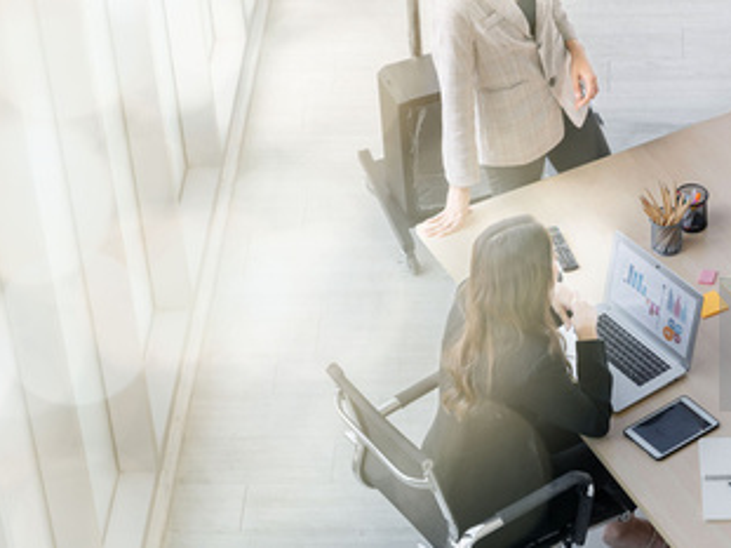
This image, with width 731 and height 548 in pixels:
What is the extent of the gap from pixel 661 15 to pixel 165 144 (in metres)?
2.70

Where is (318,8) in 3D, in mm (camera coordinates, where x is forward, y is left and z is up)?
(6873, 209, 1180)

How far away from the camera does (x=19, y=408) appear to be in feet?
10.6

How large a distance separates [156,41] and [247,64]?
1522 millimetres

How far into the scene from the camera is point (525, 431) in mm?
3692

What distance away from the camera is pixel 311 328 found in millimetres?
5252

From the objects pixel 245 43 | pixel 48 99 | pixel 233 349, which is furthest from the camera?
pixel 245 43

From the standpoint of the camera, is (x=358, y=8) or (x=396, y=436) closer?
(x=396, y=436)

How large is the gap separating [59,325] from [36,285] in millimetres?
214

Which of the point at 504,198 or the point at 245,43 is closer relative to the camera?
the point at 504,198

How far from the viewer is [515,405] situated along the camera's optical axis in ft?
12.0

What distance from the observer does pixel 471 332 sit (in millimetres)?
3618

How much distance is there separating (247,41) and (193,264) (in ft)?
4.98

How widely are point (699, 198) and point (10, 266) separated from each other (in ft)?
6.75

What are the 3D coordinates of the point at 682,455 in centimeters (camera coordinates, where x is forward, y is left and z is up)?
(372, -76, -43)

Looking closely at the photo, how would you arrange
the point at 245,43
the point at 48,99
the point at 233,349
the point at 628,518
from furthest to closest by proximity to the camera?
1. the point at 245,43
2. the point at 233,349
3. the point at 628,518
4. the point at 48,99

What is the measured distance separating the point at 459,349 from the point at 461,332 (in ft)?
0.21

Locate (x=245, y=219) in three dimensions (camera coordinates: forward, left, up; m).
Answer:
(5.73, 0.44, 0.20)

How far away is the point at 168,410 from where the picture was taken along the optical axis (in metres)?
4.84

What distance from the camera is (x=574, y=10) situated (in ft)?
22.0

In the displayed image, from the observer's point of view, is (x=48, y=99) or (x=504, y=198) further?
(x=504, y=198)

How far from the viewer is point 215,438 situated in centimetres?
488

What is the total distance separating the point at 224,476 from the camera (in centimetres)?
475
